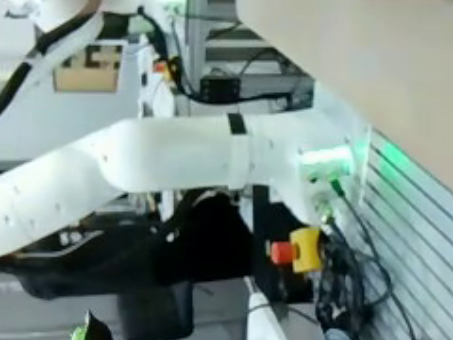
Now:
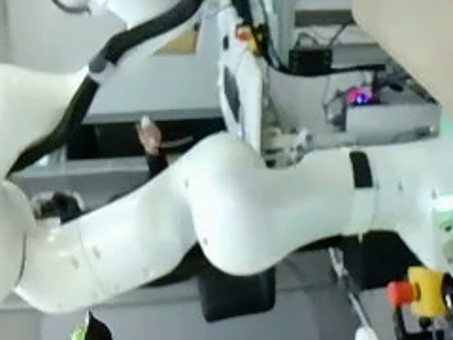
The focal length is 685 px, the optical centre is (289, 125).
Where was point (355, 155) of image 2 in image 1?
[232, 115]
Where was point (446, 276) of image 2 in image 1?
[321, 233]
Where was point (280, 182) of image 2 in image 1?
[169, 129]
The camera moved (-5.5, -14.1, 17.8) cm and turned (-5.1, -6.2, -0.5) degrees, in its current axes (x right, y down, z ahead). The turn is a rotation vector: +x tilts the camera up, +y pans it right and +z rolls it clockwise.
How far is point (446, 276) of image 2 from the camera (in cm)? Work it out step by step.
In image 1: (321, 233)
Lens distortion: too large to triangulate
Depth ≈ 99.3 cm
